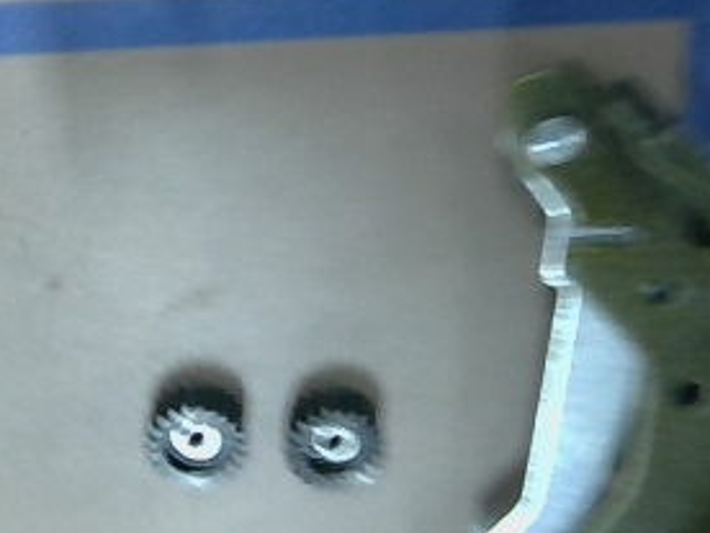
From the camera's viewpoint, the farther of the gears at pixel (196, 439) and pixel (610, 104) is the gears at pixel (196, 439).
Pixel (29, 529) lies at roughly 27 cm from the camera.
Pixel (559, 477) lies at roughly 26 cm from the camera.
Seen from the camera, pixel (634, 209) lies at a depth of 23 cm.
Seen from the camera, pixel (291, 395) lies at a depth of 26 cm.
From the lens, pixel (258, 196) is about 24 cm away.
